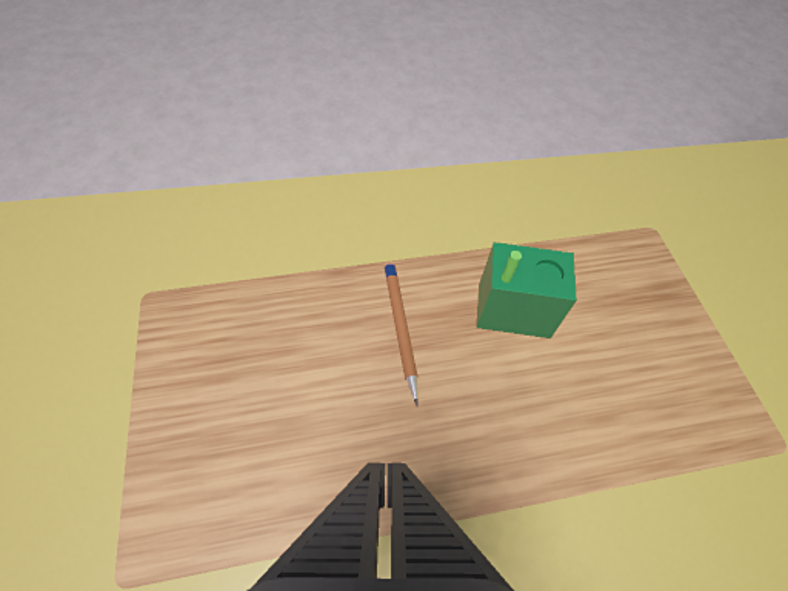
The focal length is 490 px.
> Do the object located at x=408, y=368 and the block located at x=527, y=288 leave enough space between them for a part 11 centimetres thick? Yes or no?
no
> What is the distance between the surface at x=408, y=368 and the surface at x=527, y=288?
approximately 11 centimetres
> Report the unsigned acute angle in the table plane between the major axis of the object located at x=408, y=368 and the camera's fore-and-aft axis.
approximately 13°
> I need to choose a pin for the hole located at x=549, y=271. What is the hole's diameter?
approximately 2 centimetres
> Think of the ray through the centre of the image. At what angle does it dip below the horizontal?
approximately 58°
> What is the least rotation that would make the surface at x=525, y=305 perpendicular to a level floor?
approximately 0°
